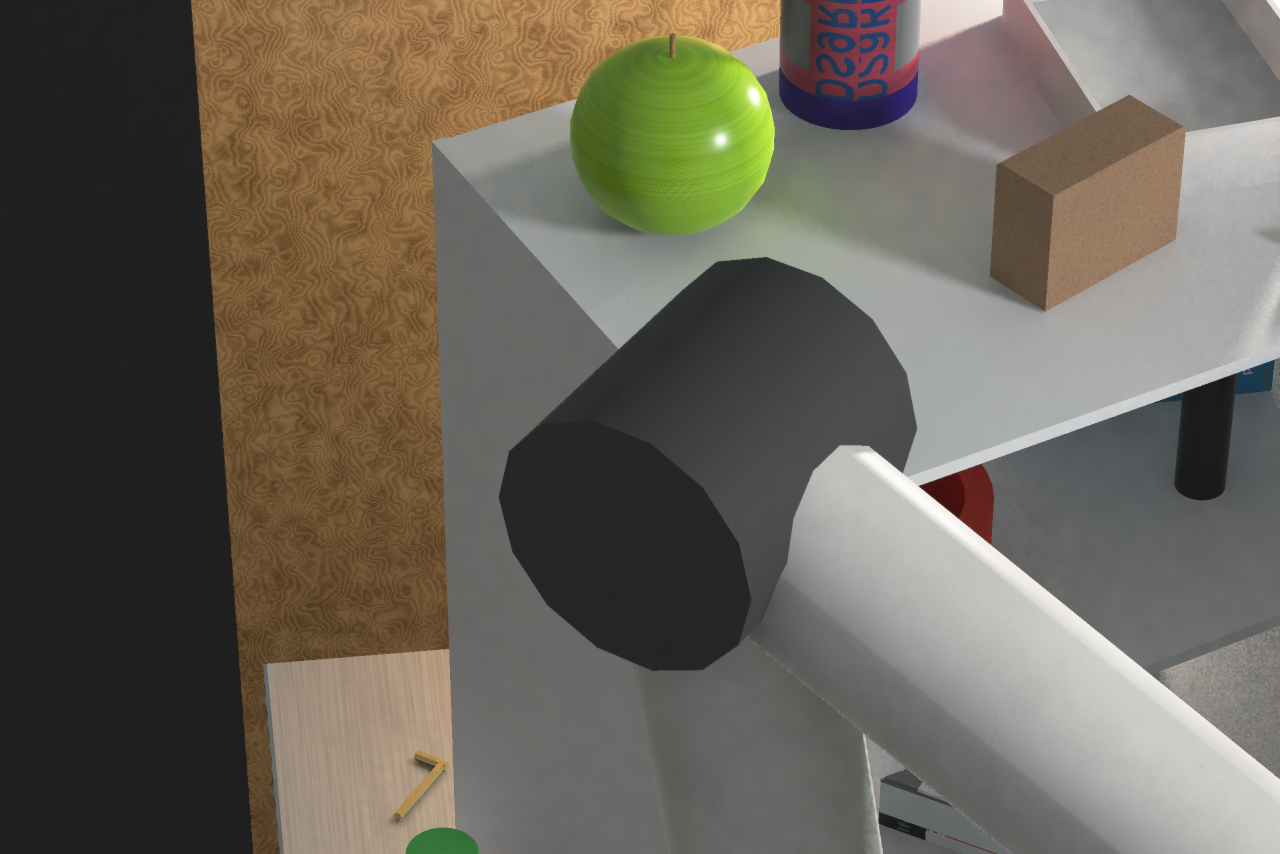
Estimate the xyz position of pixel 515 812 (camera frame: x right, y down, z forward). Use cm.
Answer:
(-5.6, 17.4, 201.7)

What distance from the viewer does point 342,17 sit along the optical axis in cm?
239.2

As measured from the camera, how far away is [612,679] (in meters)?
1.858

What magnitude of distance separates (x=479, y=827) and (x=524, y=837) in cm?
5.6

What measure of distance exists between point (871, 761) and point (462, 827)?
0.366 meters

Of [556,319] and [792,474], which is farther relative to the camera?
[556,319]

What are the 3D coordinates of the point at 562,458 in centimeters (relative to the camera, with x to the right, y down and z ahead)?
(-2.6, 1.1, 152.3)

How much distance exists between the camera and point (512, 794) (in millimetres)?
2013

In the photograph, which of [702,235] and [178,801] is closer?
[702,235]

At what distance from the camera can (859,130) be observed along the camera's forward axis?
186.3 centimetres

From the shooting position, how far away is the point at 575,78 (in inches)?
95.85

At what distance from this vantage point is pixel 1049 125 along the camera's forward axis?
6.123ft

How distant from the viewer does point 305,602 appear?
264.1 cm

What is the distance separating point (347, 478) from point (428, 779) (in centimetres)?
42.3

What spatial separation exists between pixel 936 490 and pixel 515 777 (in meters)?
0.263

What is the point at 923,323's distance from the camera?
1.758m

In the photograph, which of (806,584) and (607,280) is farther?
(607,280)
